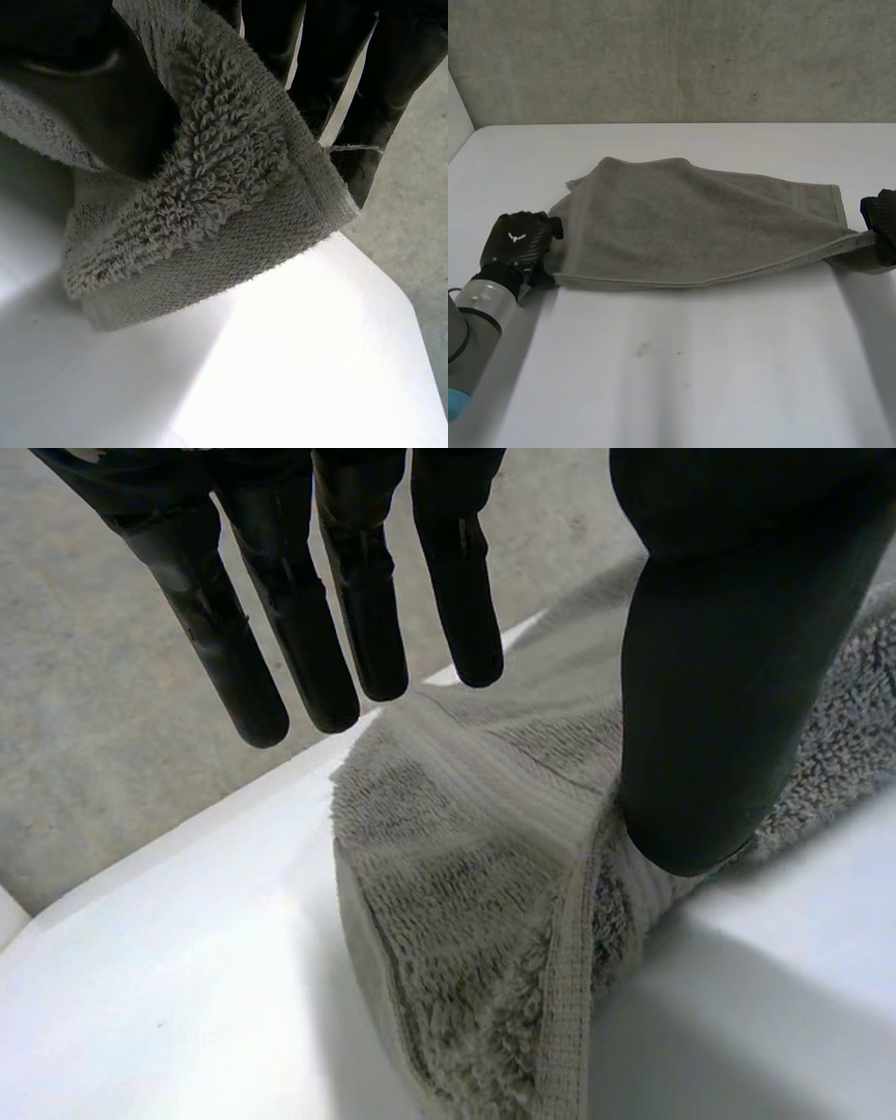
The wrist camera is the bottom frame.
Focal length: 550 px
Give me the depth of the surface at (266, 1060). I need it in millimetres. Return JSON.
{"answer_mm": 196}
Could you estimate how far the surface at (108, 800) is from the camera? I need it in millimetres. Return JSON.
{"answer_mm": 584}
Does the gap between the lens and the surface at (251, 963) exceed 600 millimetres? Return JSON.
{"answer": false}
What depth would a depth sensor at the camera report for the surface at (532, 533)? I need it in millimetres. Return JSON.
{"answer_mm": 684}
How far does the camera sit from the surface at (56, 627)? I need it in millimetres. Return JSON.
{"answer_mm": 539}
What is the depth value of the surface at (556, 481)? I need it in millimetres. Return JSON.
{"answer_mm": 680}
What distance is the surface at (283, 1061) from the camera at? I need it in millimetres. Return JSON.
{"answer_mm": 192}
